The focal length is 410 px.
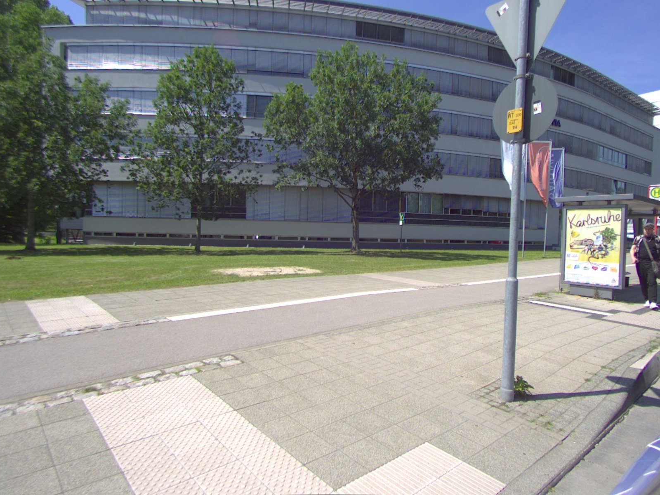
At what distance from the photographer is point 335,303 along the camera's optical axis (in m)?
7.67

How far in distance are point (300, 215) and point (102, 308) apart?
2601 cm

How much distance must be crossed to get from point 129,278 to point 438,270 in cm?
977

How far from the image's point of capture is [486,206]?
36731mm

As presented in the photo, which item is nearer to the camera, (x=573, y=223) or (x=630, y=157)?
(x=573, y=223)

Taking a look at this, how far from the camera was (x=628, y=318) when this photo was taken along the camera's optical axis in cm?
720

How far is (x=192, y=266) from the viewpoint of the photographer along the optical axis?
12.4 m

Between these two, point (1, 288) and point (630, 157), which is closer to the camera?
point (1, 288)

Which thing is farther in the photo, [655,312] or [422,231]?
[422,231]

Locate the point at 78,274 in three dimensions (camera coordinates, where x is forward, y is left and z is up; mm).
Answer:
(10204, 6253, -633)

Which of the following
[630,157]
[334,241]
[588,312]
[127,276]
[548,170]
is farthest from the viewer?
[630,157]

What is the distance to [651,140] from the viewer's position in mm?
52562

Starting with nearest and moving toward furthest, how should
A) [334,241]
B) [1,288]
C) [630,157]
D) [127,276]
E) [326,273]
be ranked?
[1,288] < [127,276] < [326,273] < [334,241] < [630,157]

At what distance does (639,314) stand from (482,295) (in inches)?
112

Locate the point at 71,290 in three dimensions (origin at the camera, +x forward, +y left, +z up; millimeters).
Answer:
(8138, 5124, -813)

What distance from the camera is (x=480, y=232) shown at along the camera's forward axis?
120 ft

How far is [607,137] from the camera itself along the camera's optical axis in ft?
147

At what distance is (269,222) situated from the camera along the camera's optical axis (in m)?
32.0

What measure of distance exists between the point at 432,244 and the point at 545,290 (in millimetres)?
24980

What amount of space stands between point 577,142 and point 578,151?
89 centimetres

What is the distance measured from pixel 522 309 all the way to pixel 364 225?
84.8ft

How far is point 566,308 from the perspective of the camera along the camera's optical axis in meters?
7.97

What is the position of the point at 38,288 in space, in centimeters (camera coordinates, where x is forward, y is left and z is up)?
(829, 587, -78)
